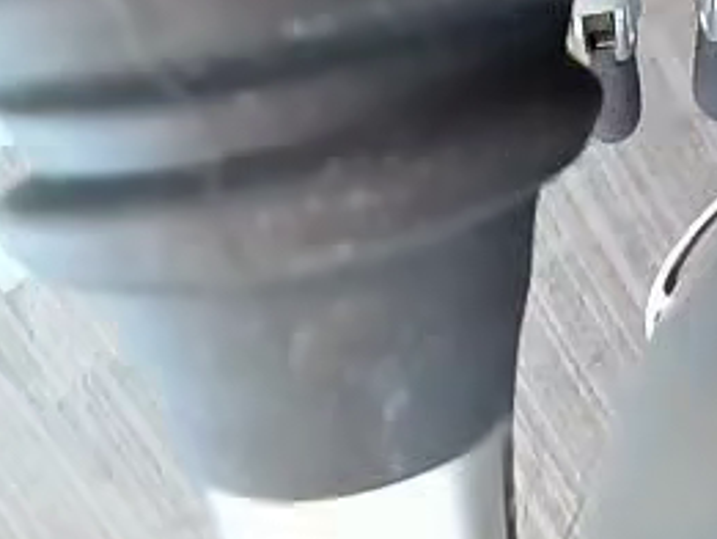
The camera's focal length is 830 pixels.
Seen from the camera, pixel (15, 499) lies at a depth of 96.9 centimetres.
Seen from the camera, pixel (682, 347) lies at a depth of 9.8 centimetres.
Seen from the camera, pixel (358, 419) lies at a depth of 6.1 centimetres.
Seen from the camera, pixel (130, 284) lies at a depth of 5.6 centimetres.
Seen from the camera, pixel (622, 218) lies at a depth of 58.2 centimetres.
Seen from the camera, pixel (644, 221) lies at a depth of 57.5 centimetres.
